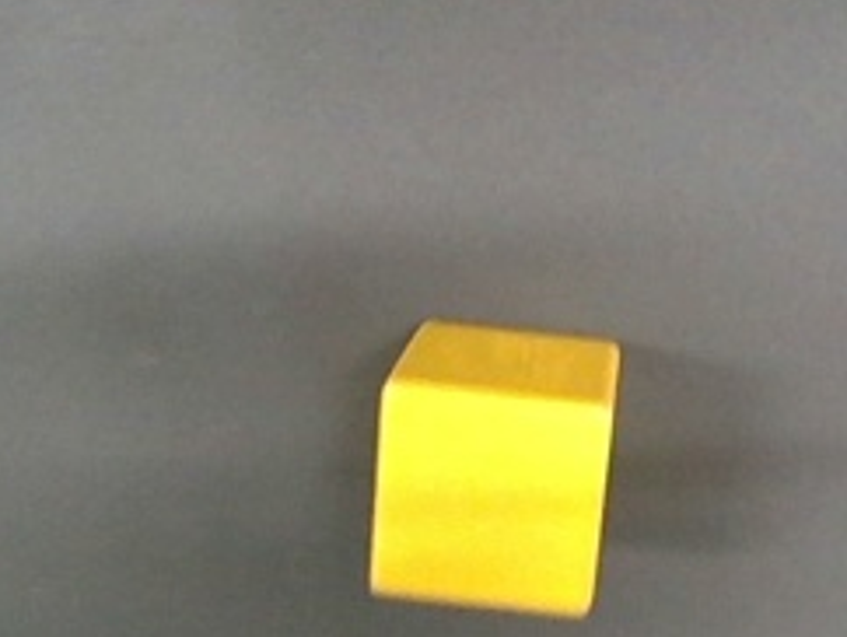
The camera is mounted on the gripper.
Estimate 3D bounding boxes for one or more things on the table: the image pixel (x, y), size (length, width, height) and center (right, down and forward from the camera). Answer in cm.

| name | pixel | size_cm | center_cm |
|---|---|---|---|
| yellow cube | [495, 442] | [5.2, 4.7, 5.5] | [1.8, 3.1, 31.1] |

